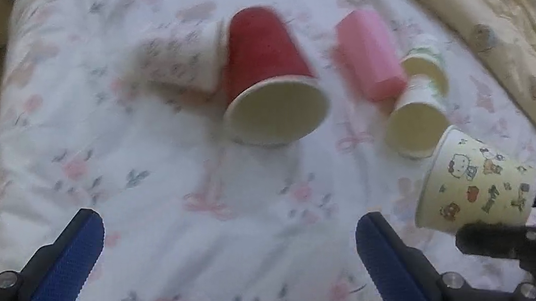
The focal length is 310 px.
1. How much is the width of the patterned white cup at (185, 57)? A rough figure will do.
5 centimeters
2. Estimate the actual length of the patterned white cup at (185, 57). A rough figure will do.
8 centimeters
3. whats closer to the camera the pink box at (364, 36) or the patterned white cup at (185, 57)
The patterned white cup
